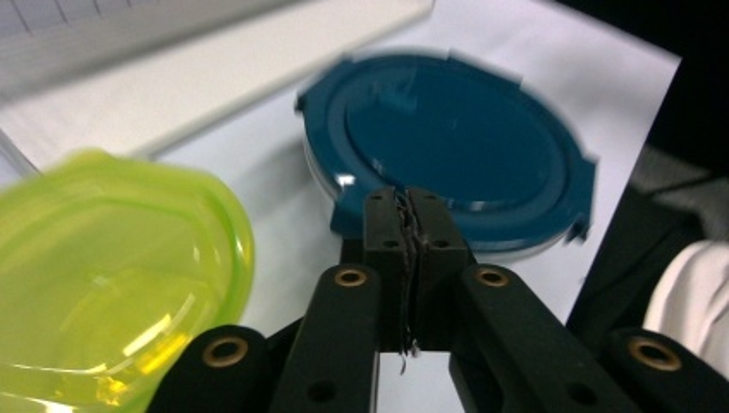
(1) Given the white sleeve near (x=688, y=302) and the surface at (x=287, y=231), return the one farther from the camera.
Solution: the white sleeve near (x=688, y=302)
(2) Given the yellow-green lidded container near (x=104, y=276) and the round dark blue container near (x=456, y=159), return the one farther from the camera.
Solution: the round dark blue container
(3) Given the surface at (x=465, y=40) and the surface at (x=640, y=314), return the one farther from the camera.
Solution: the surface at (x=465, y=40)
